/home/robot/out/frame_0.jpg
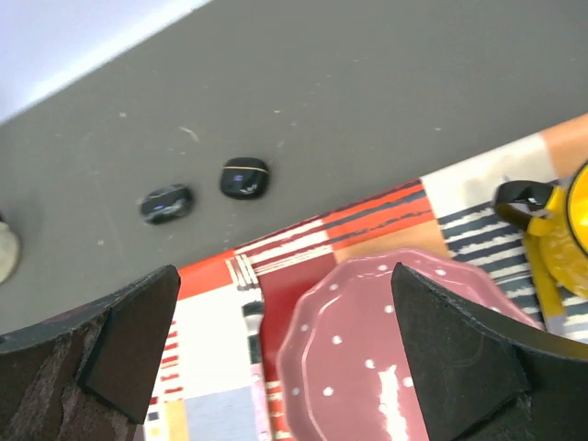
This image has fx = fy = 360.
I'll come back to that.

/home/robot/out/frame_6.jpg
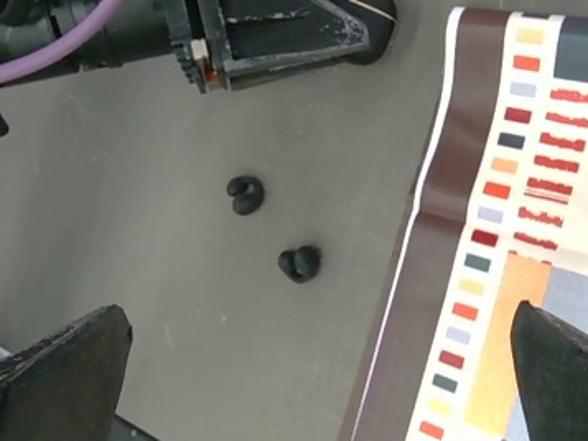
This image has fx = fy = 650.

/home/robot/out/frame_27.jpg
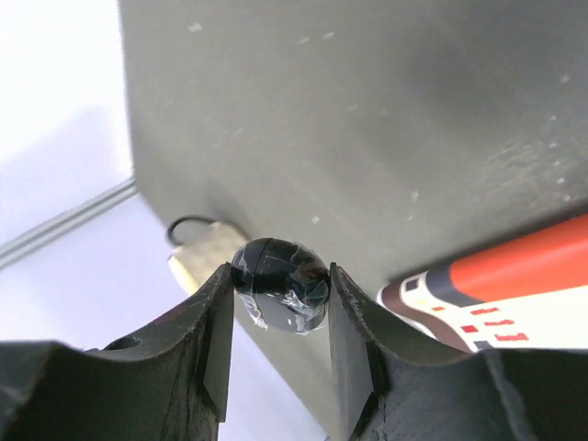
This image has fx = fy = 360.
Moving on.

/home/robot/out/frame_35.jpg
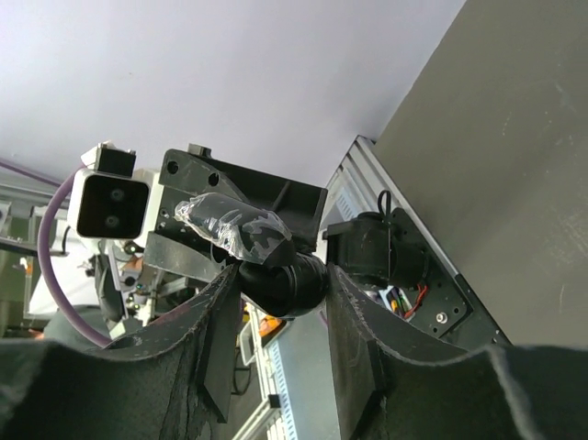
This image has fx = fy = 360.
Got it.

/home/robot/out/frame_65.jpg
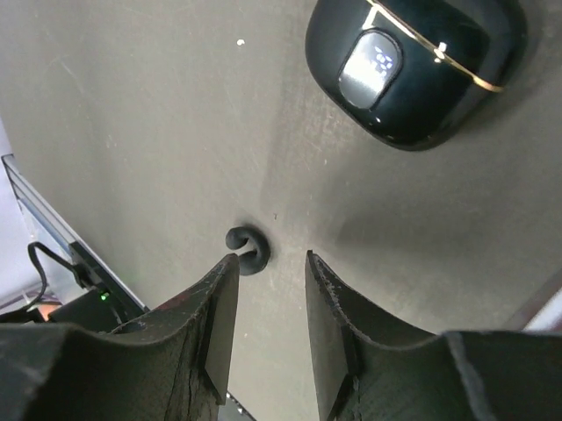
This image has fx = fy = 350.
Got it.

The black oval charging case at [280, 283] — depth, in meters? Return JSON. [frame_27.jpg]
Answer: {"estimate_m": 0.131}
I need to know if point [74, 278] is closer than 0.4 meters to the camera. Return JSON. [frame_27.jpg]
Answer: {"estimate": false}
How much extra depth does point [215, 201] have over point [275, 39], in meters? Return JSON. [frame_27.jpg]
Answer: {"estimate_m": 0.240}
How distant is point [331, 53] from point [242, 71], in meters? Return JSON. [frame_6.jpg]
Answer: {"estimate_m": 0.049}
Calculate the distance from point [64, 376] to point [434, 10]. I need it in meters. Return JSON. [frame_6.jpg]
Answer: {"estimate_m": 0.323}
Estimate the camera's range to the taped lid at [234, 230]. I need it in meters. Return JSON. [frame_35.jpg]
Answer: {"estimate_m": 0.126}
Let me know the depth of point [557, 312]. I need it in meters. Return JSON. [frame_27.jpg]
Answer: {"estimate_m": 0.189}
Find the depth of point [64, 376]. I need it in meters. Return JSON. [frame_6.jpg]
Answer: {"estimate_m": 0.116}
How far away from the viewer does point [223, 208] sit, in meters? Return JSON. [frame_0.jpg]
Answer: {"estimate_m": 0.395}
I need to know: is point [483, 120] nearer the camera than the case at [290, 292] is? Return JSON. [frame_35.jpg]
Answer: {"estimate": false}
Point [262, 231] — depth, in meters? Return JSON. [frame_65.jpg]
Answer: {"estimate_m": 0.181}
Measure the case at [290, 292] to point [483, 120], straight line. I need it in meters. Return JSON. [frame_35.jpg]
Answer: {"estimate_m": 0.440}
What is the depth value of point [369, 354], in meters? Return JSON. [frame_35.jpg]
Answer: {"estimate_m": 0.067}
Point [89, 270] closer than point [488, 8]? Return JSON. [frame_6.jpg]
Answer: {"estimate": false}
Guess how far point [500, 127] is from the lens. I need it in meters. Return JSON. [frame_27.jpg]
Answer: {"estimate_m": 0.162}
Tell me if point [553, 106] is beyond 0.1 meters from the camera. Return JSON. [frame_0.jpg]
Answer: {"estimate": true}
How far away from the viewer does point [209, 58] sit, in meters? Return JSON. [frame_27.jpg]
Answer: {"estimate_m": 0.302}
